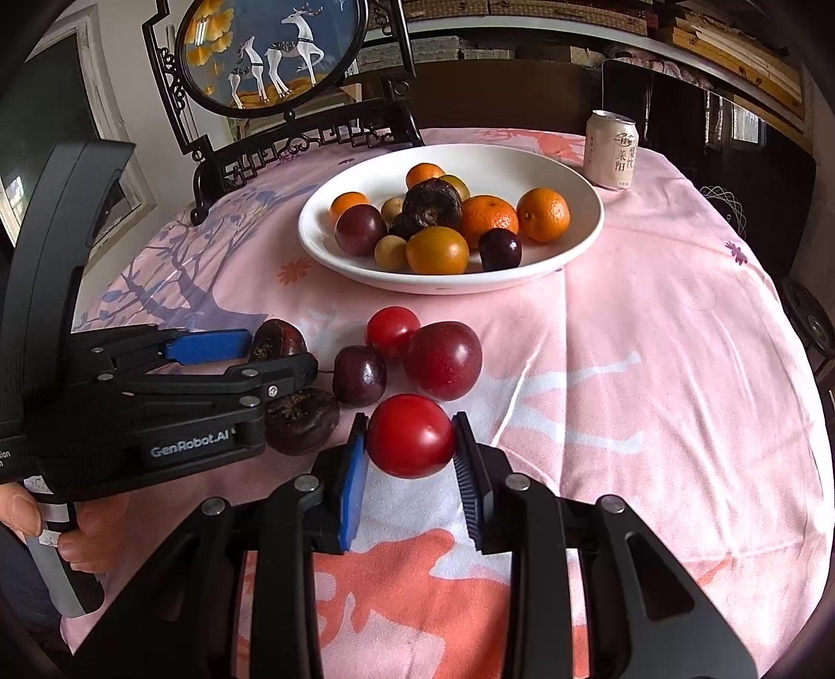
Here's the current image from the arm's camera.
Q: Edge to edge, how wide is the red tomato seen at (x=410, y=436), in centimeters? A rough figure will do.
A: To grasp the red tomato seen at (x=410, y=436), the gripper must open about 3 centimeters.
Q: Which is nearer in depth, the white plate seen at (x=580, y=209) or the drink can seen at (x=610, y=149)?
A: Between the white plate seen at (x=580, y=209) and the drink can seen at (x=610, y=149), the one more in the foreground is the white plate.
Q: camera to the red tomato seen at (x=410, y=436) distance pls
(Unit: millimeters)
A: The red tomato seen at (x=410, y=436) appears at a camera distance of 100 millimeters.
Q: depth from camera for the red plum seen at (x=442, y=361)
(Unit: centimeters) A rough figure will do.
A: From the viewpoint of this photo, the red plum seen at (x=442, y=361) is 14 centimeters away.
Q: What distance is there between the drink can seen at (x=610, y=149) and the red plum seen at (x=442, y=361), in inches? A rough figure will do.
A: The segment joining the drink can seen at (x=610, y=149) and the red plum seen at (x=442, y=361) has a length of 13 inches.
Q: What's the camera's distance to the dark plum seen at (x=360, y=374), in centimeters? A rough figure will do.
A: The dark plum seen at (x=360, y=374) is at a depth of 15 centimeters.
